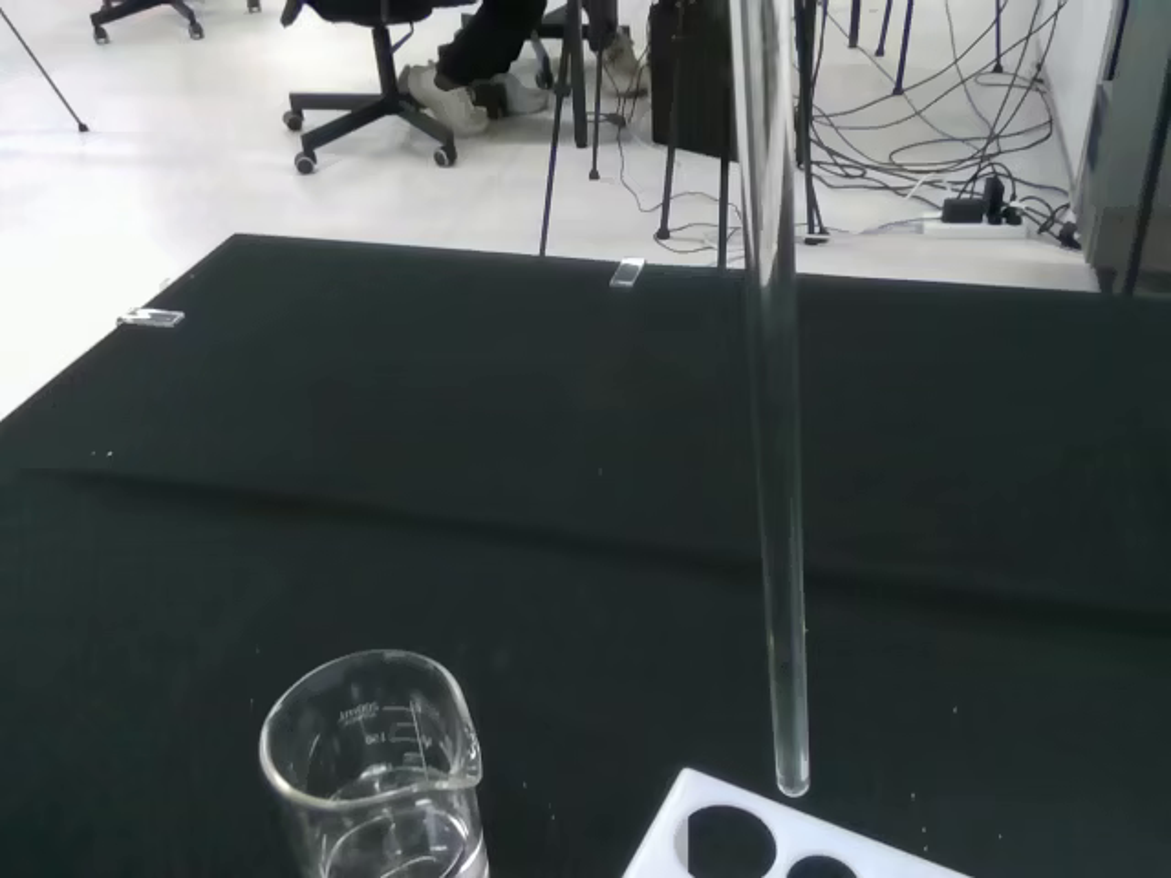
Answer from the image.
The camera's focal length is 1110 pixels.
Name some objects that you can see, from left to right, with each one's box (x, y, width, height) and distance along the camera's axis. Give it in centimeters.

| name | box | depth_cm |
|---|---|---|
| glass beaker | [260, 651, 229, 227] | 42.1 |
| white power strip | [922, 220, 108, 21] | 257.7 |

